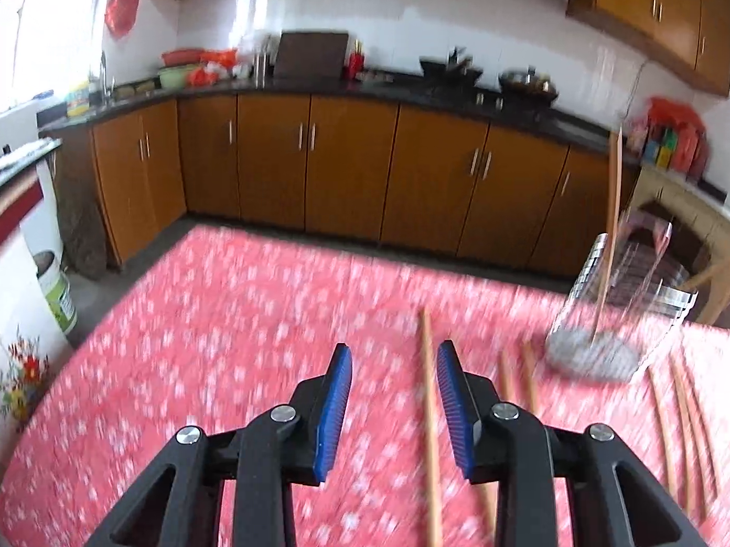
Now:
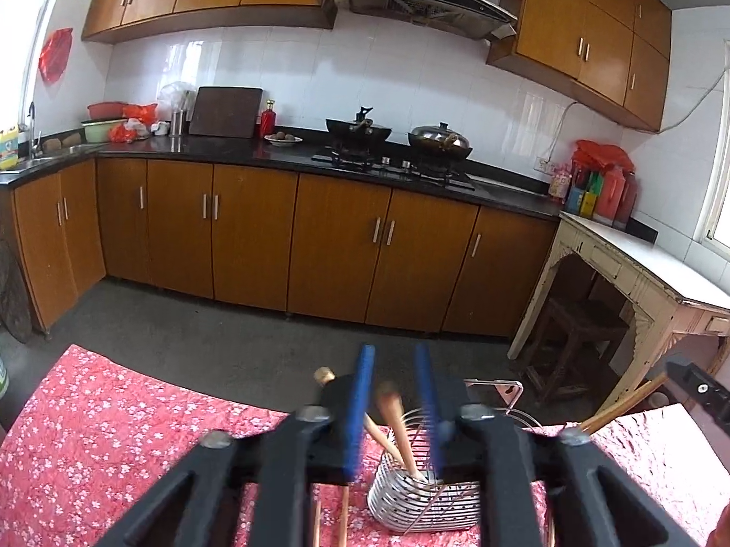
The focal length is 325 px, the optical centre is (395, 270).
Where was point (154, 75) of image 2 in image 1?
[231, 24]
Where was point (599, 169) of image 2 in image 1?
[673, 126]
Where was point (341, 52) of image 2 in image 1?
[426, 0]
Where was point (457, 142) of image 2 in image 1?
[546, 86]
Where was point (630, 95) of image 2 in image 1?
[700, 57]
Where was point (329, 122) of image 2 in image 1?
[422, 63]
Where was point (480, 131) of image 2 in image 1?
[563, 81]
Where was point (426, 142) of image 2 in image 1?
[516, 86]
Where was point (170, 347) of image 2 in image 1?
hidden
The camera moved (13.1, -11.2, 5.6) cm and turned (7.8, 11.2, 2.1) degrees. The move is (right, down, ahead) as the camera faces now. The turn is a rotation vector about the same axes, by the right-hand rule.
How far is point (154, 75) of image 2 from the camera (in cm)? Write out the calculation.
In image 1: (231, 24)
Lens distortion: too large to triangulate
Estimated depth ≈ 130.9 cm
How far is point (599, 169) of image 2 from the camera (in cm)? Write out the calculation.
In image 1: (673, 126)
Lens distortion: too large to triangulate
Estimated depth ≈ 159.1 cm
